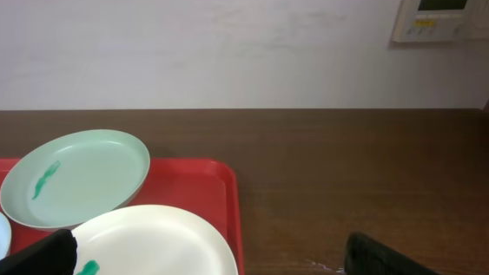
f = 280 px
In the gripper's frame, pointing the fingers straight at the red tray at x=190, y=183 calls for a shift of 26 millimeters left and 143 millimeters down.
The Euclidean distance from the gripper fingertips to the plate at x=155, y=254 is 214 millimeters.
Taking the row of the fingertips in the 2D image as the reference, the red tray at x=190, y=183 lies above it.
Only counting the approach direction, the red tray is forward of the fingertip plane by 259 millimeters.
